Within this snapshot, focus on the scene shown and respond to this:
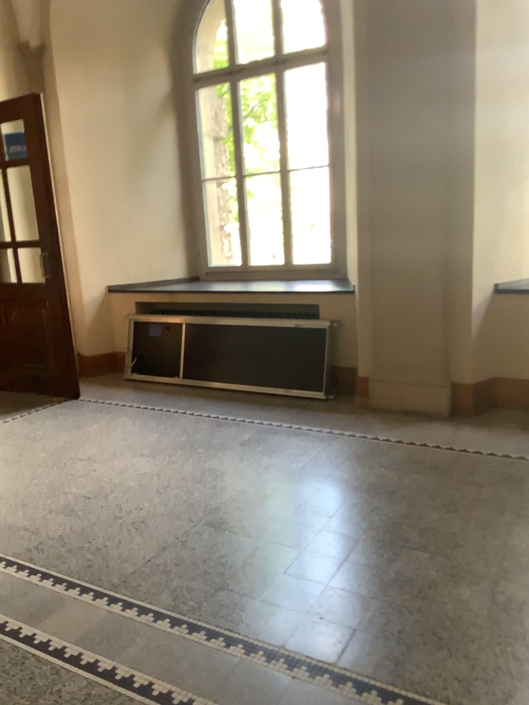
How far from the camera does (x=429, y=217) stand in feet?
13.5

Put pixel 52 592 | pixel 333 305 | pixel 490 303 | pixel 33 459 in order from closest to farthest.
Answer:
pixel 52 592, pixel 33 459, pixel 490 303, pixel 333 305

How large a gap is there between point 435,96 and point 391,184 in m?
0.64

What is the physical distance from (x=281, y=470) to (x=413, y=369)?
1476mm

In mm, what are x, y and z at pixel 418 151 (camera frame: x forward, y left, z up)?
(4059, -1089, 1355)

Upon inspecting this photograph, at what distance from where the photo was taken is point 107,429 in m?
4.44

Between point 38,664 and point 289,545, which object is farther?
point 289,545

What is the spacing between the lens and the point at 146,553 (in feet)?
8.71

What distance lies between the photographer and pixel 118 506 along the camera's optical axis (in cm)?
313

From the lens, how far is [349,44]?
4.17 m

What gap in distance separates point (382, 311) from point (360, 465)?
137cm

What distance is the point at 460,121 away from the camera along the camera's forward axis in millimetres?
3967

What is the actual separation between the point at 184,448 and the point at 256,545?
1368 mm

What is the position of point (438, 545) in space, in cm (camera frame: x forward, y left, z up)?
(258, -78, -89)

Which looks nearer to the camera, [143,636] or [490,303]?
[143,636]

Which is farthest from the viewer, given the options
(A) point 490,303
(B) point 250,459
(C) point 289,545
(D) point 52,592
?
(A) point 490,303

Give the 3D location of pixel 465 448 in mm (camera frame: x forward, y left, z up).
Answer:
(3666, -1280, -659)

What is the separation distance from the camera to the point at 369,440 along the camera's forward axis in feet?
12.9

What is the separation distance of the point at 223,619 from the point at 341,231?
3.37m

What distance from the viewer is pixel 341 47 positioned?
423 centimetres

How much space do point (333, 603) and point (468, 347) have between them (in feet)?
8.67

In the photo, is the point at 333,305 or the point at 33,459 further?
the point at 333,305

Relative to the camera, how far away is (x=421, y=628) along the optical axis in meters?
2.07
